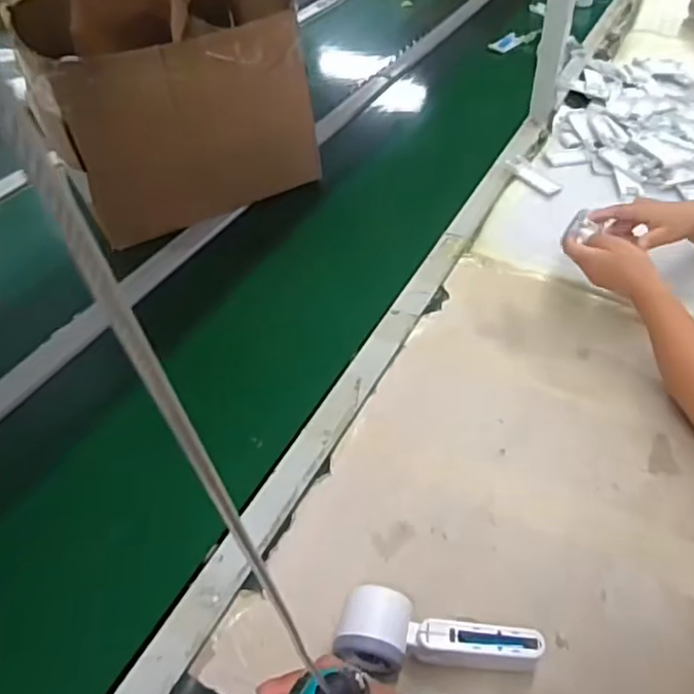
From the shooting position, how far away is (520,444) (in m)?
0.677

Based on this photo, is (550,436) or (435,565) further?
(550,436)

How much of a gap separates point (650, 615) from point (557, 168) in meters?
0.728

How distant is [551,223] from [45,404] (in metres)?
0.725

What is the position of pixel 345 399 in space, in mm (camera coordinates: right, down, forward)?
(2, 59, 726)

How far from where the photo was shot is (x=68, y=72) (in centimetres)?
76.6

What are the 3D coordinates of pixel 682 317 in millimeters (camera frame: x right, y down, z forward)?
(372, -33, 651)

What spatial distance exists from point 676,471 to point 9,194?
1.071 metres

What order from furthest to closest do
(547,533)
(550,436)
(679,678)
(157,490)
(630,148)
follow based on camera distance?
(630,148), (157,490), (550,436), (547,533), (679,678)

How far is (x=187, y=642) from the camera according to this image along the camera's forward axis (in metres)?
0.566

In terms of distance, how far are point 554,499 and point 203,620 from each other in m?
0.351

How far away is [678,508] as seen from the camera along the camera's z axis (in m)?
0.613

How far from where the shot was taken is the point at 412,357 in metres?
0.771

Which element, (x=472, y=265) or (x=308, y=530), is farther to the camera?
(x=472, y=265)

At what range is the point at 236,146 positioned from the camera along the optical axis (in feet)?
3.024

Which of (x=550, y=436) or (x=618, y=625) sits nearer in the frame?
(x=618, y=625)

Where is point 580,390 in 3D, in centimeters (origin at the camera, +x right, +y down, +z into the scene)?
(27.8, 5.1, 71.6)

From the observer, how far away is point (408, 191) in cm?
102.0

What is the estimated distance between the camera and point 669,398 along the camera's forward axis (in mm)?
678

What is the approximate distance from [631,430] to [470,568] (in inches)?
9.69

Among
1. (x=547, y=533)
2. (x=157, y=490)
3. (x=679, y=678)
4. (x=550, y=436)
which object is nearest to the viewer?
(x=679, y=678)

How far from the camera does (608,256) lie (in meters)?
0.703

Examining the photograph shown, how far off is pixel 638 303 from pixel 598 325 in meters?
0.095
